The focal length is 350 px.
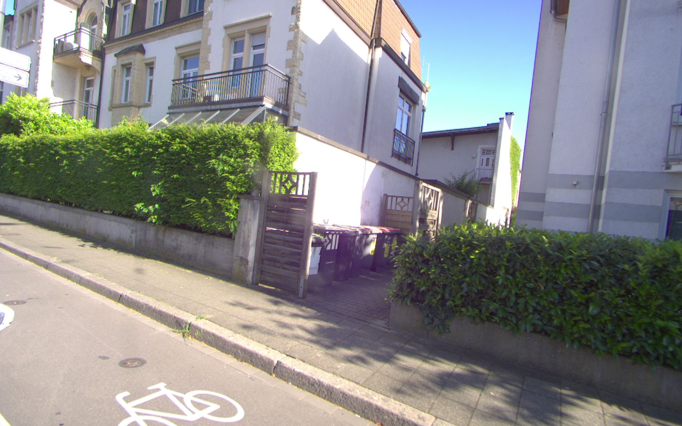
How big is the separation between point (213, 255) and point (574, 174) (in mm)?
7709

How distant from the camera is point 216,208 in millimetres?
6113

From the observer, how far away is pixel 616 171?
673 cm

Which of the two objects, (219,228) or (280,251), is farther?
(219,228)

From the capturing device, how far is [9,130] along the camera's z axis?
43.2 ft

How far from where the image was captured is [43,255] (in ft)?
21.3

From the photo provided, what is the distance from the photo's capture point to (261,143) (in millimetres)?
5723

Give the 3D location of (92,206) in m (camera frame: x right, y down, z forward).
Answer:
(-6.10, -0.37, 8.56)

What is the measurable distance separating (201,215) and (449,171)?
86.0 feet

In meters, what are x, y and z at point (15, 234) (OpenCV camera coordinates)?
(-7.90, 0.27, 8.48)

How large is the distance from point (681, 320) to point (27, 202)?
14.9 meters

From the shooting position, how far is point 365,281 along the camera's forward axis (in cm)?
723

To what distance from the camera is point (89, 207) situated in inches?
337

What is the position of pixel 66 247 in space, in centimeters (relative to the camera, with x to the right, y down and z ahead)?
(-589, 51, 749)

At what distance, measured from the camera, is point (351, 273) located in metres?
7.29

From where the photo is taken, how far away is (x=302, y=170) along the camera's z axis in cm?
645

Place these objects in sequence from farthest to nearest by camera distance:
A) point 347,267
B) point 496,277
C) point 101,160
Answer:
1. point 101,160
2. point 347,267
3. point 496,277

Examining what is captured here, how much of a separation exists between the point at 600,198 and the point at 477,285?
554cm

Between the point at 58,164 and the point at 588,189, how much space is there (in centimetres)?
1309

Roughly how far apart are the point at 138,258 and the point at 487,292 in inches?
255

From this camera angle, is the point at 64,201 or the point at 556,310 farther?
the point at 64,201

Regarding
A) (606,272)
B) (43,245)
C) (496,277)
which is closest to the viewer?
(606,272)

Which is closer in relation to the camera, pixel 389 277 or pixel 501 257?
pixel 501 257
